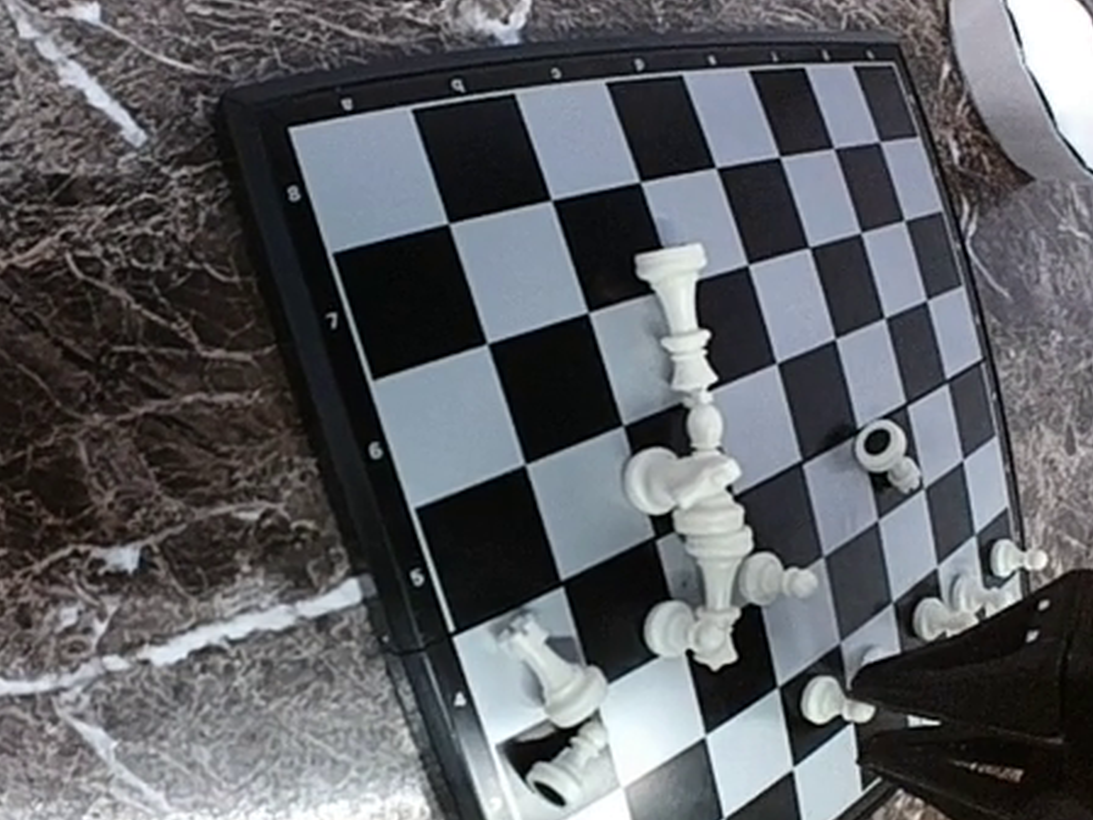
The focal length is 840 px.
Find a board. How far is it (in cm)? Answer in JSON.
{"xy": [455, 208], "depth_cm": 20.5}
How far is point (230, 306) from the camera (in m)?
0.20
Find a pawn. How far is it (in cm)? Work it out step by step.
Pixel: (574, 691)
Edges: (506, 625), (592, 712)
Apparent span = sqrt((592 - 506)^2 + (712 - 625)^2) = 122 px
Physical span: about 3.0 cm
Distance = focal length * physical span / apparent span = 840 * 3.0 / 122 = 20.7 cm
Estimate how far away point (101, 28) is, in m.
0.19
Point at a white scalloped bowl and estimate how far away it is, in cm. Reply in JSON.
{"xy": [1008, 8], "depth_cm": 28.9}
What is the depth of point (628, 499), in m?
0.22
